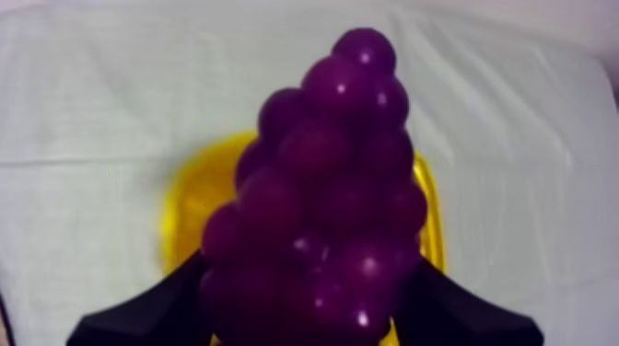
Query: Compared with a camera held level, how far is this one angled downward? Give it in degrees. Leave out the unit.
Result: 74
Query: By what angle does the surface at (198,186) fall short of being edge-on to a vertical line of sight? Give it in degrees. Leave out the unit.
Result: 51
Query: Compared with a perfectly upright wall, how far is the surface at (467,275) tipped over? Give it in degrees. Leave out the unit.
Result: 90
